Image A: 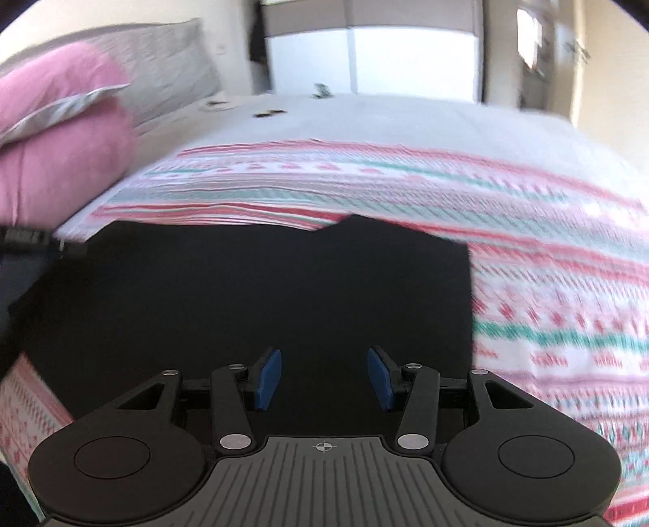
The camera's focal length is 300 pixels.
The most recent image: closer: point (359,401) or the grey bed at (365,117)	point (359,401)
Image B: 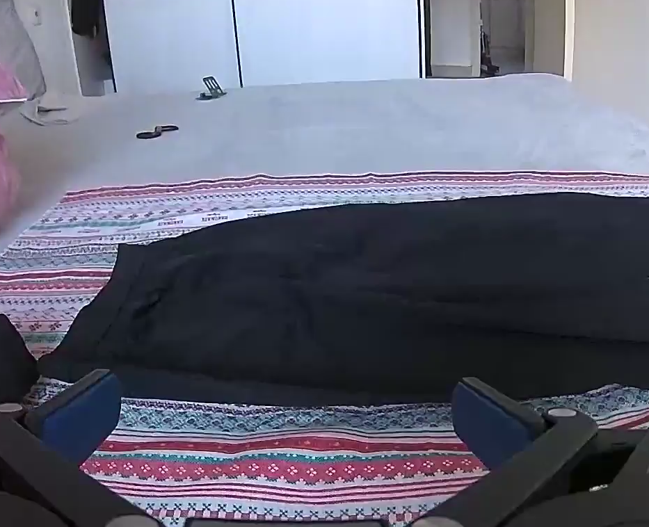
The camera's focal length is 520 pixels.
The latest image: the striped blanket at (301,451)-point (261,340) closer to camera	the striped blanket at (301,451)
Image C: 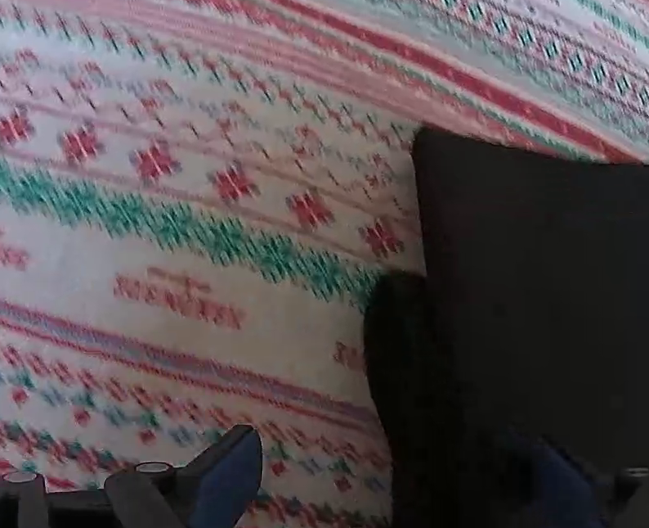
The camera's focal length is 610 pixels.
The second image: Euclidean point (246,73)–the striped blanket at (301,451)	230.9cm
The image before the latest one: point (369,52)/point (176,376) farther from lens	point (369,52)
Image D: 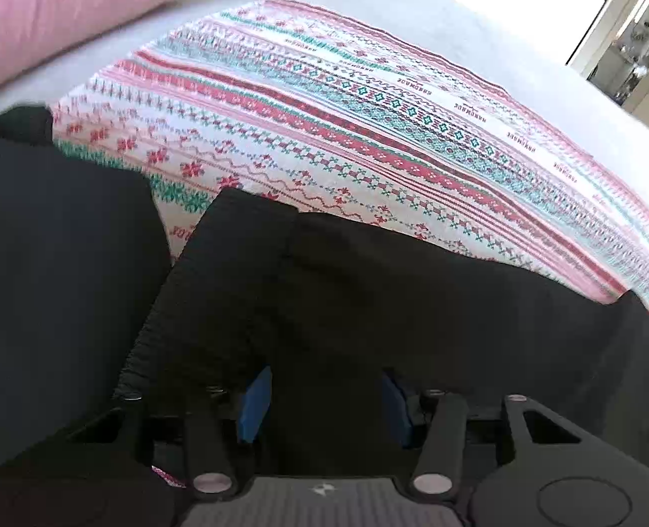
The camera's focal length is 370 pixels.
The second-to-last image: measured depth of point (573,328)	19.9cm
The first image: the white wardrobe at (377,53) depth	162.9cm
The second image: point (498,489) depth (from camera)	7.0cm
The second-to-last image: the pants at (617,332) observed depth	20.5cm
